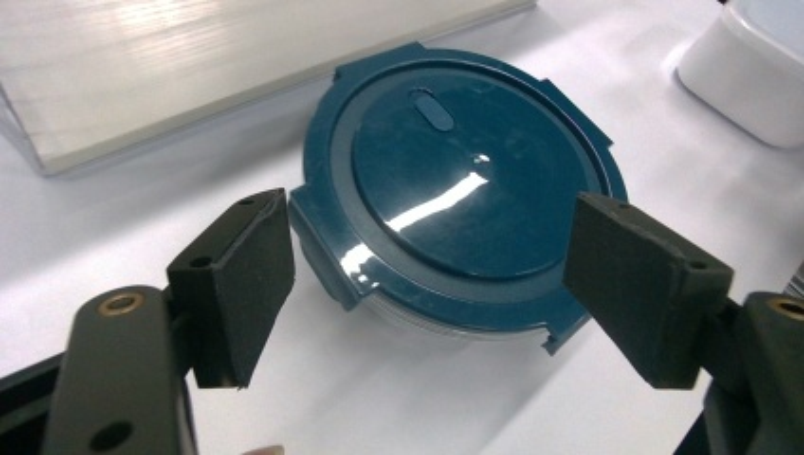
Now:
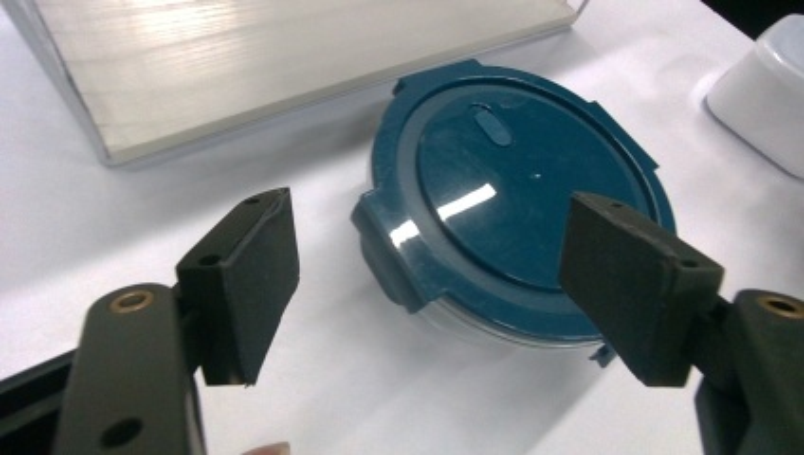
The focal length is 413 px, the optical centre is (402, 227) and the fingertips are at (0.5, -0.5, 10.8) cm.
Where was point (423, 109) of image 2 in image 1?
[361, 97]
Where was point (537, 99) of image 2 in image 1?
[483, 80]
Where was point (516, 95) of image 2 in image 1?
[461, 77]
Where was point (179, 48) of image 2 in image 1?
[118, 48]
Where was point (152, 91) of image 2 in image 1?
[88, 96]
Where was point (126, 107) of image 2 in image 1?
[60, 113]
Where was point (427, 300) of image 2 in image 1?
[359, 296]
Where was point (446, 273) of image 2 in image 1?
[379, 268]
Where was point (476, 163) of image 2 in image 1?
[415, 151]
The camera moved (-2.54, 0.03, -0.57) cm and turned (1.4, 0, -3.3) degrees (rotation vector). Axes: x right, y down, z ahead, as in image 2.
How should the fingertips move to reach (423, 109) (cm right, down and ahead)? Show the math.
Same point in image 1: (361, 97)
Lens distortion: small
With the camera's turn undone = (361, 97) rotated by (-1.4, 0, 3.3) degrees = (369, 106)
Disparity in x = 369 − 423 = -54 px
Pixels from centre = 369 − 402 = -33 px
Depth = (focal length × move right − pixels from centre × move ahead) ÷ disparity = (413 × (-2.54) − (-33) × (-0.57)) ÷ (-54) = (-1049.02 − 18.81) ÷ (-54) = -1067.83 ÷ (-54) = 19.8 cm
Right of the camera = (x − centre x) × depth ÷ focal length = (423 − 402) × 19.8 ÷ 413 = 1.0 cm
Down from the camera = (y − centre y) × depth ÷ focal length = (109 − 227) × 19.8 ÷ 413 = -5.7 cm
Offset = (right, down, depth) − fingertips = (1.0, -5.7, 19.8) − (0.5, -0.5, 10.8) = (0.5, -5.2, 9.0) cm
Would closing now pinch that exact spot? no
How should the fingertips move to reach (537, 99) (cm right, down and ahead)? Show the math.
Same point in image 1: (483, 80)
Lens distortion: small
With the camera's turn undone = (483, 80) rotated by (-1.4, 0, 3.3) degrees = (490, 96)
Disparity in x = 490 − 537 = -47 px
Pixels from centre = 490 − 402 = 88 px
Depth = (focal length × move right − pixels from centre × move ahead) ÷ disparity = (413 × (-2.54) − 88 × (-0.57)) ÷ (-47) = (-1049.02 − (-50.16)) ÷ (-47) = -998.86 ÷ (-47) = 21.3 cm
Right of the camera = (x − centre x) × depth ÷ focal length = (537 − 402) × 21.3 ÷ 413 = 7.0 cm
Down from the camera = (y − centre y) × depth ÷ focal length = (99 − 227) × 21.3 ÷ 413 = -6.6 cm
Offset = (right, down, depth) − fingertips = (7.0, -6.6, 21.3) − (0.5, -0.5, 10.8) = (6.5, -6.1, 10.5) cm
Would closing now pinch that exact spot? no
